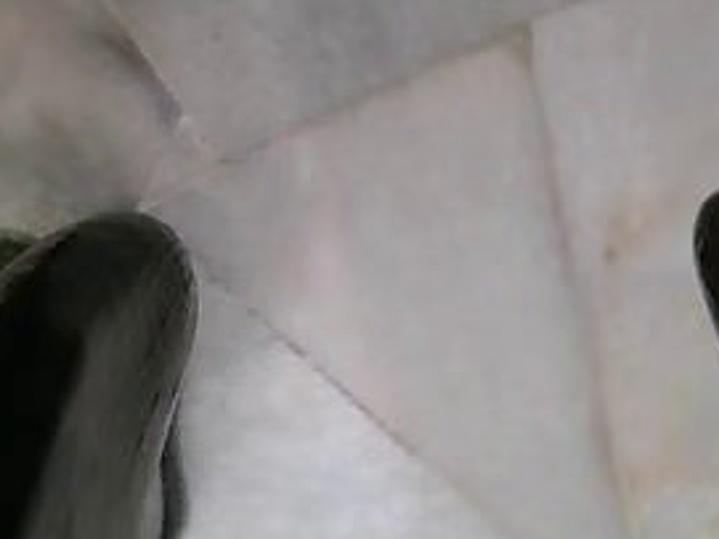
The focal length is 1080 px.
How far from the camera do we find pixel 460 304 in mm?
632

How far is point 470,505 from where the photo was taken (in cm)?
64.5

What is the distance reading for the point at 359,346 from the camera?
62.8cm

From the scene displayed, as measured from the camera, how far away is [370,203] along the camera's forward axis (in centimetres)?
61.9

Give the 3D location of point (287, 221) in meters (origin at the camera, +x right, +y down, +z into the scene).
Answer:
(-0.041, -0.027, 0.615)

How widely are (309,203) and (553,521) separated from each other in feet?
0.783

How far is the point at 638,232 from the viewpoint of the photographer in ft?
2.098

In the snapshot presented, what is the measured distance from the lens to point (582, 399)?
646 millimetres

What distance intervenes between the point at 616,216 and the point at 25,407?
598mm

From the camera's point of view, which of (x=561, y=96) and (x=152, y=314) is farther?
(x=561, y=96)

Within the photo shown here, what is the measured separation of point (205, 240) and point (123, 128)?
0.256 ft

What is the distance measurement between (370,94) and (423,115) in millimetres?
33

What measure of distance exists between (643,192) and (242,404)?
0.867 ft

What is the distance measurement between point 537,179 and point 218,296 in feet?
0.642

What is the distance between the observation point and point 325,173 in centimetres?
61.4

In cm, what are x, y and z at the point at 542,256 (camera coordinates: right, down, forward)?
(10.6, -0.8, 63.4)

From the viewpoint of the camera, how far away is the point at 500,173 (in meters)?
0.626

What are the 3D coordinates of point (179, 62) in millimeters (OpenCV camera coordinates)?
(-101, -116, 598)

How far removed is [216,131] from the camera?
605 mm

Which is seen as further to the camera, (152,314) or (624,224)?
(624,224)
